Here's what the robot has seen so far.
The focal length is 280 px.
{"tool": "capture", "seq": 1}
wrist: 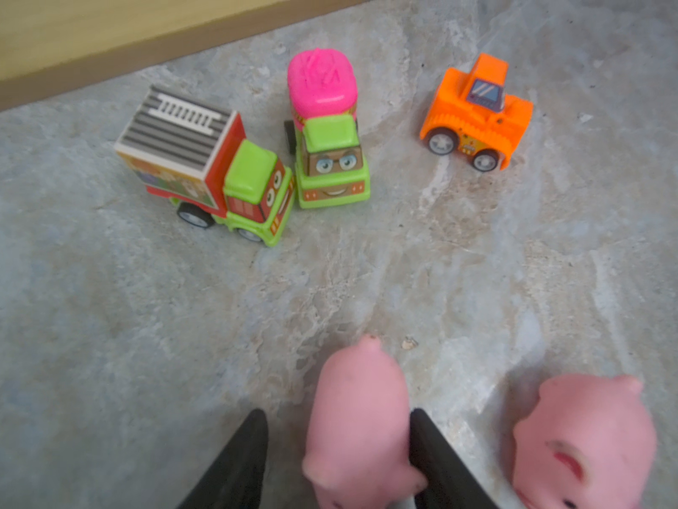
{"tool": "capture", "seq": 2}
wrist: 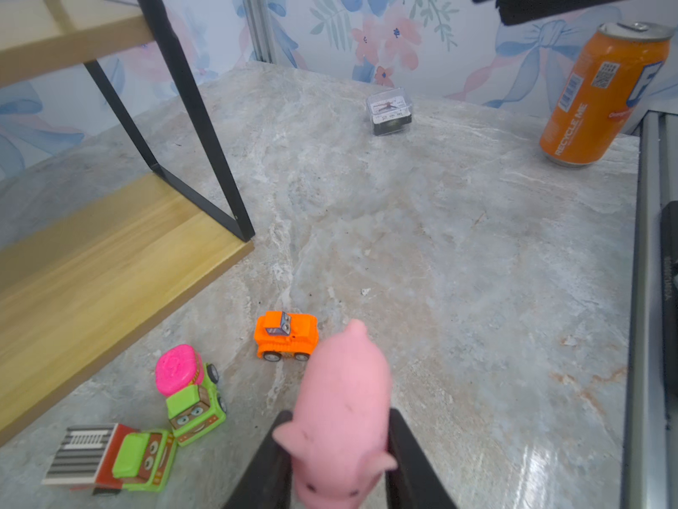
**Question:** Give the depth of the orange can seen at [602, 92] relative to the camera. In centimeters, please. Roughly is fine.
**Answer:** about 28cm

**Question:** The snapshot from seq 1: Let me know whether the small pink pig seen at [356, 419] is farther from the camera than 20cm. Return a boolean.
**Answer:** false

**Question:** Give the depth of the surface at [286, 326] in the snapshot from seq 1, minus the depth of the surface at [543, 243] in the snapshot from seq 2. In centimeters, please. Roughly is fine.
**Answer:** -16cm

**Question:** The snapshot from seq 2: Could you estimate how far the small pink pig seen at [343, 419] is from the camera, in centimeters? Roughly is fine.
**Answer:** about 8cm

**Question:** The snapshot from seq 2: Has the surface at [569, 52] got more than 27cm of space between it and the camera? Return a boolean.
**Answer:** true

